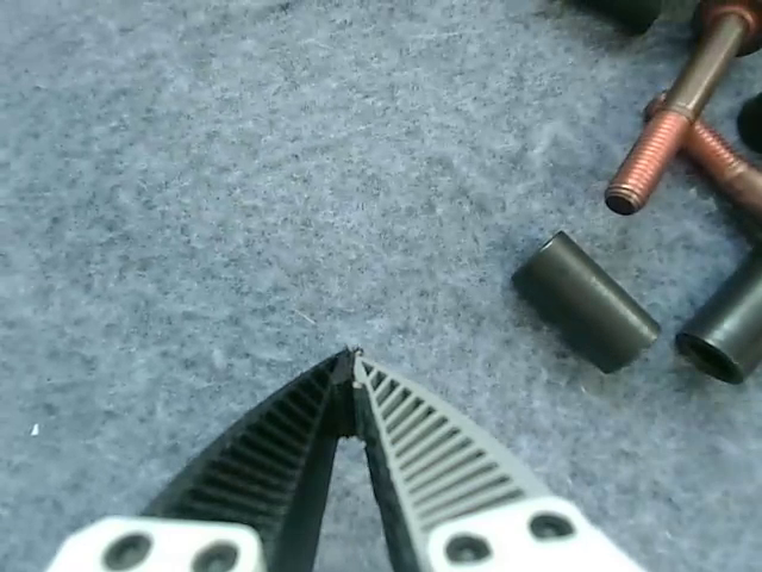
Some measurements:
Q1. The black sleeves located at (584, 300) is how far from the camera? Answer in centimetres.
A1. 12.7 centimetres

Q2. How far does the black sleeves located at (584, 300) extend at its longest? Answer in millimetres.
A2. 33 millimetres

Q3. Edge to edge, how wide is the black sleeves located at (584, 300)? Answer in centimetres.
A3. 1.6 centimetres

